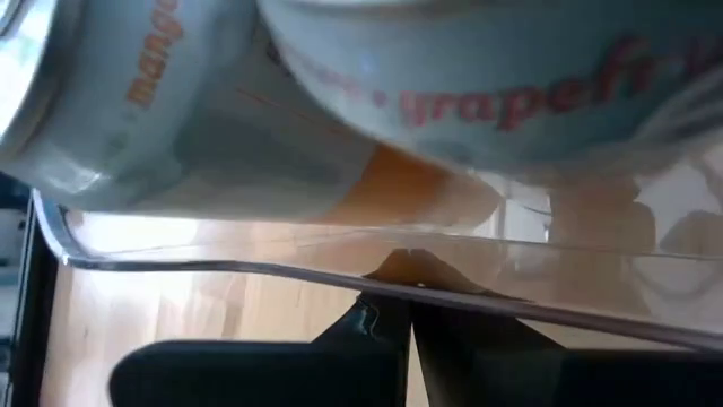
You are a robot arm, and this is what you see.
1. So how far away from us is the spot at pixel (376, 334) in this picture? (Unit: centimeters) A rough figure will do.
Its depth is about 6 cm.
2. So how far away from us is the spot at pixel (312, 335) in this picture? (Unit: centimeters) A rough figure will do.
Its depth is about 18 cm.
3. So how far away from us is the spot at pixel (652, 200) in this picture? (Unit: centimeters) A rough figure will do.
Its depth is about 11 cm.
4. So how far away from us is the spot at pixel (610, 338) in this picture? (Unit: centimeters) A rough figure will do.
Its depth is about 12 cm.
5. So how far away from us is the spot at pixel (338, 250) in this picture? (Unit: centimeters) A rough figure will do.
Its depth is about 17 cm.
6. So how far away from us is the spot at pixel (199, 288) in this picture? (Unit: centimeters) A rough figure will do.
Its depth is about 22 cm.
